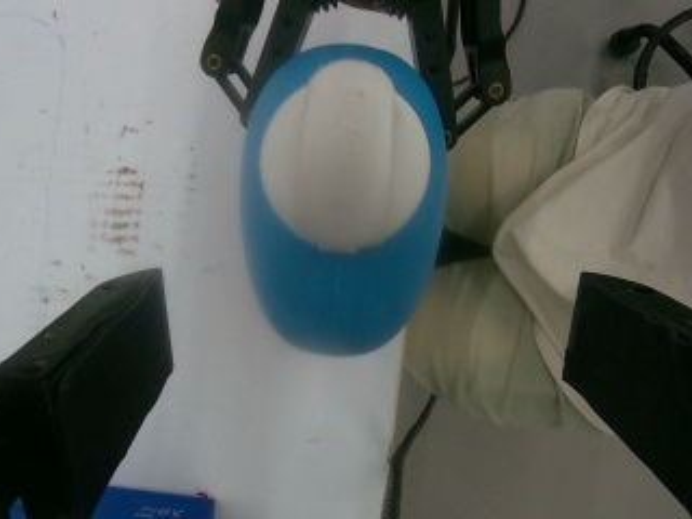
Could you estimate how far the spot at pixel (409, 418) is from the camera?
Around 0.941 metres
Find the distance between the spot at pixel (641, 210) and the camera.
Around 0.408 metres
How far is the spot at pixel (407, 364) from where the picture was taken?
Around 0.494 metres
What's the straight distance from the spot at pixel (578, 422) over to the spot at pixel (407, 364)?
Around 0.173 metres
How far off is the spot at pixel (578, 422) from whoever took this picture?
Around 0.470 metres
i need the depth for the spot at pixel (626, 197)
Around 0.412 metres
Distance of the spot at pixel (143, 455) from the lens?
Around 0.370 metres
